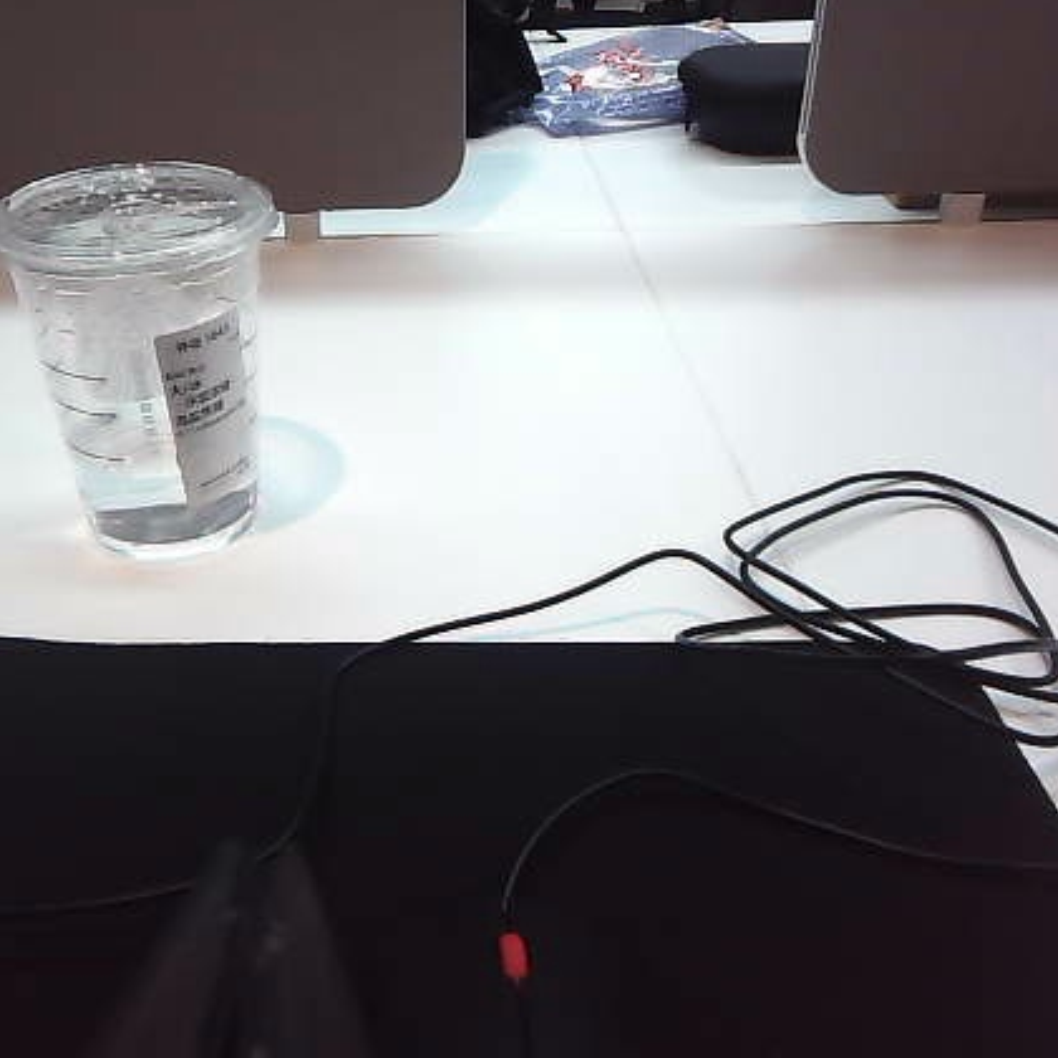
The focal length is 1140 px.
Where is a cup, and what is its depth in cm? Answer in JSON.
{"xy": [132, 258], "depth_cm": 35.5}
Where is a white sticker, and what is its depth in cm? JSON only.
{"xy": [197, 358], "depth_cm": 38.0}
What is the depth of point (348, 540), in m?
0.42
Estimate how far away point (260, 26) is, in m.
0.65
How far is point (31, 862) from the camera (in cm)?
28.9
